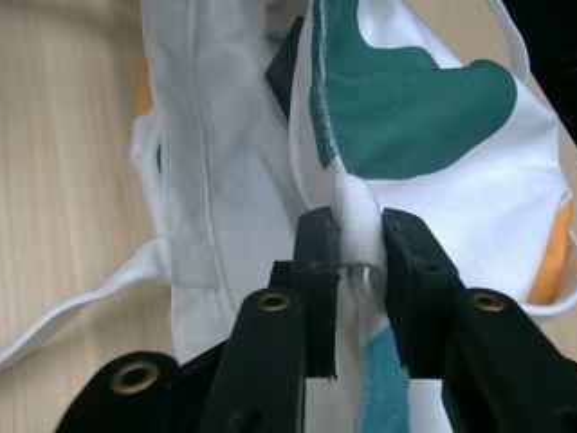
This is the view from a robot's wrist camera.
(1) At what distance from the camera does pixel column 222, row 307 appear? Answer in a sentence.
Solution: The distance from the camera to pixel column 222, row 307 is 8.3 inches.
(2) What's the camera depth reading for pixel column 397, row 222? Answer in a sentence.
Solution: The scene depth at pixel column 397, row 222 is 3.7 inches.
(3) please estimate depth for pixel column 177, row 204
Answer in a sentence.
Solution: The camera is separated from pixel column 177, row 204 by 7.9 inches.
